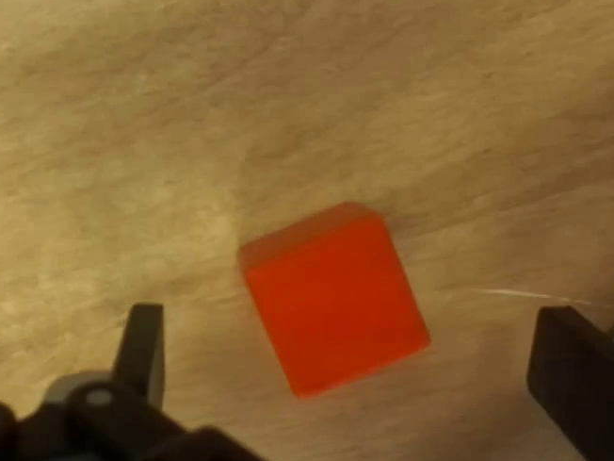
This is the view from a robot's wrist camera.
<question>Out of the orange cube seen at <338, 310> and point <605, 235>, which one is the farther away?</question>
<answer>point <605, 235></answer>
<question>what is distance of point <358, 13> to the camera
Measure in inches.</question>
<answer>6.8 in</answer>
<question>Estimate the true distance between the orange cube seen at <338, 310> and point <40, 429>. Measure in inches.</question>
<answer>2.7 in</answer>
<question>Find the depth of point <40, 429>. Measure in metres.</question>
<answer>0.108 m</answer>
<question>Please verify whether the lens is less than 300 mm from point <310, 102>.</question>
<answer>yes</answer>
